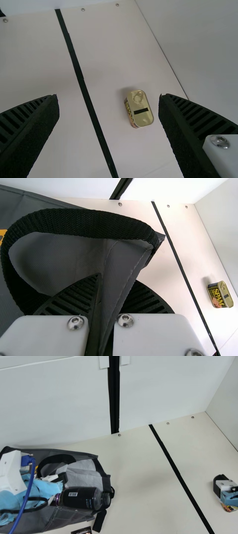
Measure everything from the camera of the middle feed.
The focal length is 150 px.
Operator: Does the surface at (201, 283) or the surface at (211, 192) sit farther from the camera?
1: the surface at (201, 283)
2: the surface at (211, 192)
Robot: 2
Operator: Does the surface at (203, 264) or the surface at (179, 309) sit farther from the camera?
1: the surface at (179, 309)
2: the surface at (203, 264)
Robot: 2
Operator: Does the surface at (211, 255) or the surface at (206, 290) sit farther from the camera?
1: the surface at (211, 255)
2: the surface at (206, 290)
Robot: 1
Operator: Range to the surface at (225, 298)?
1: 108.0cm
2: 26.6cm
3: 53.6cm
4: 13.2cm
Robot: 3
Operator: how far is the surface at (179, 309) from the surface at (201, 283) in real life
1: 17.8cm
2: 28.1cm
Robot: 1
